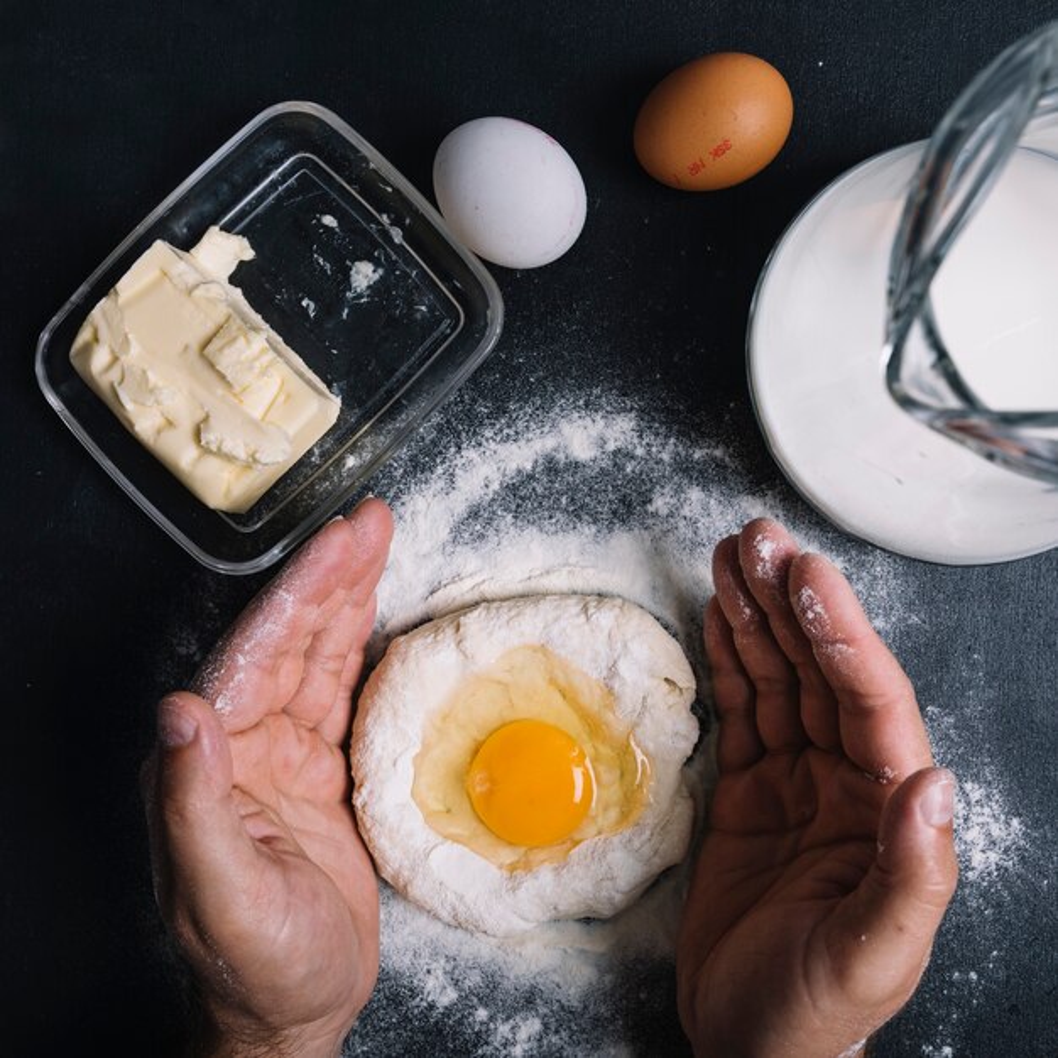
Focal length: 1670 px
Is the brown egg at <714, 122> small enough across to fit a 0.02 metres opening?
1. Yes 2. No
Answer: 2
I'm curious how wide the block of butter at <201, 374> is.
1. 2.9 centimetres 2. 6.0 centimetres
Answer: 2
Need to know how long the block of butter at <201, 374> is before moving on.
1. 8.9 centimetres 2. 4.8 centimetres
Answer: 1
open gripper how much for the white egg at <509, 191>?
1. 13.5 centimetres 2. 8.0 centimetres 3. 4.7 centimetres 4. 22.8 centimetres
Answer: 3
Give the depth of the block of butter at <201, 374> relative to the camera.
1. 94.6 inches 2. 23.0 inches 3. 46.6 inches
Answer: 2
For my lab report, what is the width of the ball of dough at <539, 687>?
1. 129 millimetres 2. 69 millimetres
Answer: 1
